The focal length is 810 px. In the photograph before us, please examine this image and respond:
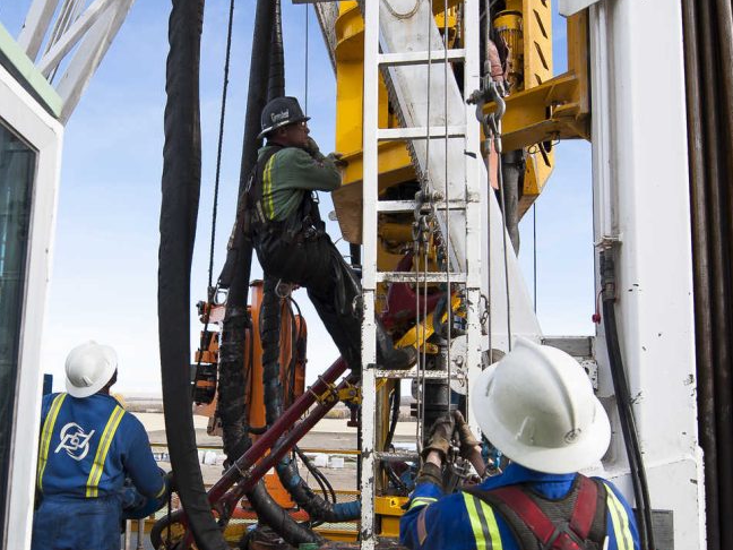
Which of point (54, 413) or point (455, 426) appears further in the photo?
point (54, 413)

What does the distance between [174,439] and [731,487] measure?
236 cm

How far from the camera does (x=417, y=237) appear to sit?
11.7ft

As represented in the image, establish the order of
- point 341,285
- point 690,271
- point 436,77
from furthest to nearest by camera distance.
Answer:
point 341,285 → point 436,77 → point 690,271

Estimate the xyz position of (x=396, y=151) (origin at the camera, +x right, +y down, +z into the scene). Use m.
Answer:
(0.18, -0.76, 4.99)

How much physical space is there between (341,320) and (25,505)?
312 cm

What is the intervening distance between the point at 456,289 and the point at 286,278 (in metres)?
1.45

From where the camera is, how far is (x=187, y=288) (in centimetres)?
371

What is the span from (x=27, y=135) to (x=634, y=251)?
2.25 meters

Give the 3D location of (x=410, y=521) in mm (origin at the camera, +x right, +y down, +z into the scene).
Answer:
(129, 737, 2432)

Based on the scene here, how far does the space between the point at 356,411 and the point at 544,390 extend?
14.3ft

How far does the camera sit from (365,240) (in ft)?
11.0

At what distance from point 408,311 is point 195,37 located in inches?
84.7

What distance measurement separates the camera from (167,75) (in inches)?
148

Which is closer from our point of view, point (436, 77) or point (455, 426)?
point (455, 426)

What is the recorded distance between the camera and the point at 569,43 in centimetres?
381

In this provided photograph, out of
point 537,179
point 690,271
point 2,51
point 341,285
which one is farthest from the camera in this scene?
point 537,179

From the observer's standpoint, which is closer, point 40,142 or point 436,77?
point 40,142

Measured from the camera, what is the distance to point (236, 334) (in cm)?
543

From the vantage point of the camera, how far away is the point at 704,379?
10.4 ft

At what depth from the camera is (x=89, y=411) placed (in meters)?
4.10

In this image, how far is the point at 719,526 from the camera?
315 cm

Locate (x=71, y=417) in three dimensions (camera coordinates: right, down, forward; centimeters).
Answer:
(-149, 72, 408)
